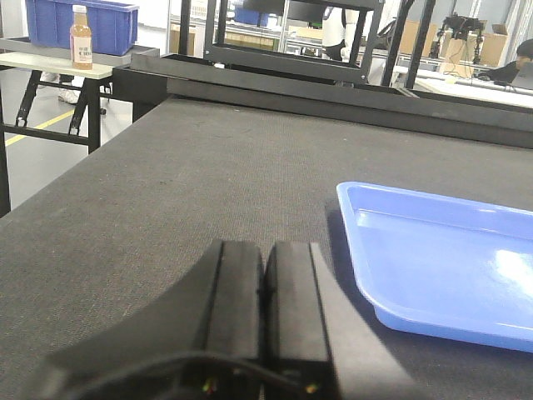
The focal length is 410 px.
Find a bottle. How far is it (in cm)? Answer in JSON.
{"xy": [80, 31], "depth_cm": 131.0}
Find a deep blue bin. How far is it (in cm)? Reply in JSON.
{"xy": [51, 17], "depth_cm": 145.3}
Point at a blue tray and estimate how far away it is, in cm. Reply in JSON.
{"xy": [443, 264], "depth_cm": 45.0}
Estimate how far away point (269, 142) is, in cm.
78.6
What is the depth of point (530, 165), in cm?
86.8
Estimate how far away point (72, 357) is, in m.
0.064
